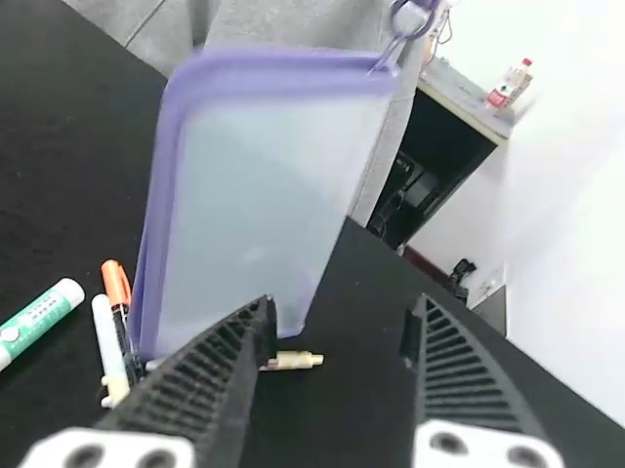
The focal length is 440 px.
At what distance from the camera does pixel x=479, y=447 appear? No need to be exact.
0.07 meters

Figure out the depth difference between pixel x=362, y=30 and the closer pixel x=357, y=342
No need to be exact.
0.26 meters

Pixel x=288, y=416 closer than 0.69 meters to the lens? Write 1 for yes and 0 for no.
1

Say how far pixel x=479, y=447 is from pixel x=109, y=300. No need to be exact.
0.28 meters

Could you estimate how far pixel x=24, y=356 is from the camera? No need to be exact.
0.26 meters

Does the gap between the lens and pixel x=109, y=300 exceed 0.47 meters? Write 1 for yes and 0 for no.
0

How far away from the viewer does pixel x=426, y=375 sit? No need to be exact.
0.10 meters

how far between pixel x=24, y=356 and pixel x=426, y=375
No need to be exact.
0.26 meters

